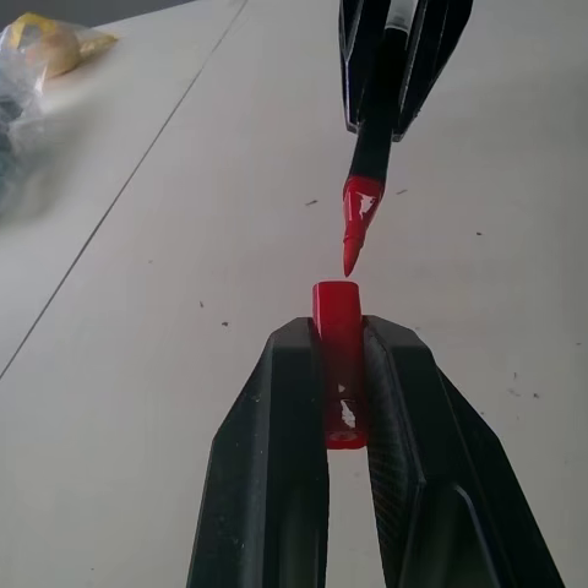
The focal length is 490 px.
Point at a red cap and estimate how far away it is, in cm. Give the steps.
Position in the image: (335, 299)
Edge pixels: (334, 282), (347, 447)
Span in pixels = √((347 - 334)² + (447 - 282)²) = 166 px
True span ≈ 3.3 cm
Distance = focal length × true span / span in pixels = 490 × 3.3 / 166 = 9.7 cm
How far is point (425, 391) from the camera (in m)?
0.070
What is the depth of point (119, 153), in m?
0.372
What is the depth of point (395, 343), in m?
0.080
